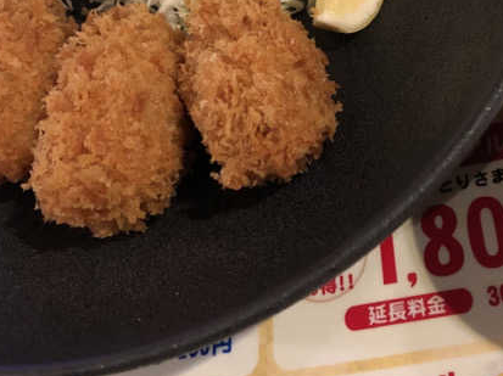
<question>Is the fried croquette at (112, 125)'s width under 0.022 m?</question>
<answer>no</answer>
<question>The fried croquette at (112, 125): how long (m)? Number only.</question>
<answer>0.061</answer>
<question>The fried croquette at (112, 125) — depth (m)? Number only.</question>
<answer>0.255</answer>
